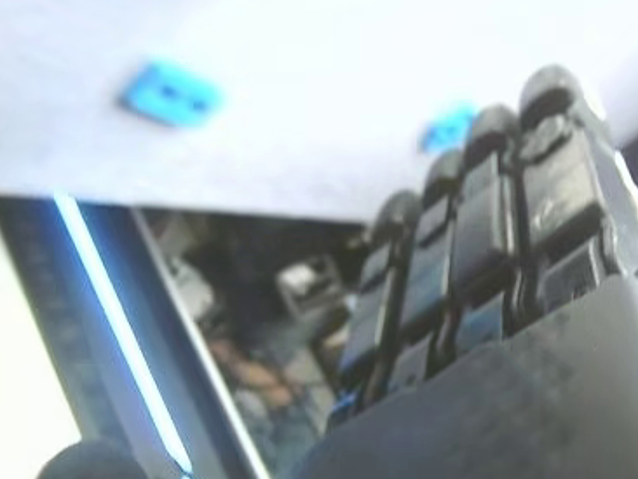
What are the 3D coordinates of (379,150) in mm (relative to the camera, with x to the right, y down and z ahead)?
(47, -69, 455)

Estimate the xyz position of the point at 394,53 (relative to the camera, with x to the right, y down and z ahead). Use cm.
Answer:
(4.7, -11.3, 35.9)

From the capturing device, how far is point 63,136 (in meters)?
0.298

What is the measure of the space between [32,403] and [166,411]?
4.37 inches

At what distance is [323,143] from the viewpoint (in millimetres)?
411

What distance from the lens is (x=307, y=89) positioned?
353 millimetres

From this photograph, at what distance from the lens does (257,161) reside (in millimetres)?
391

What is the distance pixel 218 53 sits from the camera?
0.974 feet

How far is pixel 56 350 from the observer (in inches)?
20.15

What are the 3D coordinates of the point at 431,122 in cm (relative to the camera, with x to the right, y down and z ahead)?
(8.9, -9.2, 45.4)

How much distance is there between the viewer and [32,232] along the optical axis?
57.0cm

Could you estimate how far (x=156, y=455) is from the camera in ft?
1.664

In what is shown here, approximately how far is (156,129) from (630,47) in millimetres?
432

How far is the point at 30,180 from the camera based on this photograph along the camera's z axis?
313 mm

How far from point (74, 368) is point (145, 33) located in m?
0.340
